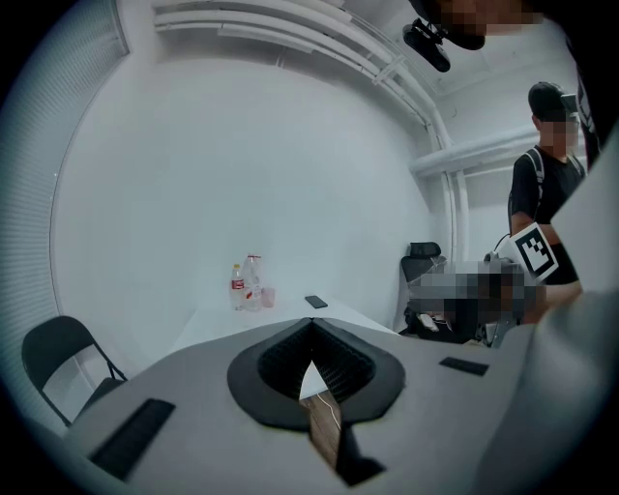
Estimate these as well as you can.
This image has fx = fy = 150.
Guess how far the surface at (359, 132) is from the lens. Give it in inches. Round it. 42 in
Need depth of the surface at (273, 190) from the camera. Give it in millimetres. 778 mm
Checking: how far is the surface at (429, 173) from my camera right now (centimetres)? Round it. 138 cm
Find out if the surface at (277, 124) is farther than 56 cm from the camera yep
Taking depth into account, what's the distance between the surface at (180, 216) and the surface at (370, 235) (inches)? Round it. 50 in
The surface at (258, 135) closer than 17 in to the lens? nope
